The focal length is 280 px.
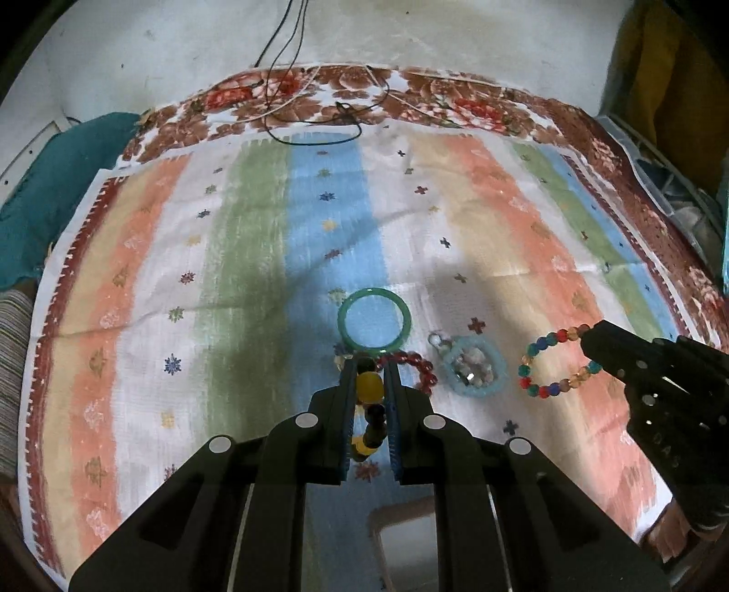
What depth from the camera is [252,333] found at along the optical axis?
0.27 meters

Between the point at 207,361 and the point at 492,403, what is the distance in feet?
0.95

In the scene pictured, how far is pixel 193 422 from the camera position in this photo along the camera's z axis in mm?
210

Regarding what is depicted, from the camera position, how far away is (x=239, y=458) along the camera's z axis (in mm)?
63

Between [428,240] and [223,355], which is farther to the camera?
[428,240]

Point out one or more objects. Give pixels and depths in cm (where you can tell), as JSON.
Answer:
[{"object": "pale blue beaded bracelet", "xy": [474, 367]}, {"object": "striped cloth", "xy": [228, 283], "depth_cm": 29.8}, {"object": "yellow-and-dark beaded bracelet", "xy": [368, 387]}, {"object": "green bangle", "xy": [375, 321]}, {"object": "multicoloured beaded bracelet", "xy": [556, 364]}, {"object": "dark red beaded bracelet", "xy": [415, 361]}]

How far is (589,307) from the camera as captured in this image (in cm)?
31.9

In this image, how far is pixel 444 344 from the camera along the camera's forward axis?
0.28 m

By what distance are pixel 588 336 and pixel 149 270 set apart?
1.541 feet

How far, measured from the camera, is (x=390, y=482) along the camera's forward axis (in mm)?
206

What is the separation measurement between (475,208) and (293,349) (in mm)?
335

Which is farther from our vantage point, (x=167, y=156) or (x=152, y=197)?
(x=167, y=156)

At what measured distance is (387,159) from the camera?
44.8cm

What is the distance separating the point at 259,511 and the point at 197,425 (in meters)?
0.23

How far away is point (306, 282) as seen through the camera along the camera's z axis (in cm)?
30.6

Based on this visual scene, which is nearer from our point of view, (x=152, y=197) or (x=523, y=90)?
(x=152, y=197)

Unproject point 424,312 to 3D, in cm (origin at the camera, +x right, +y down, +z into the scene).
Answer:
(5.9, 1.2, 29.5)

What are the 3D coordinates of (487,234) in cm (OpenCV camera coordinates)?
(16.8, -9.4, 36.7)
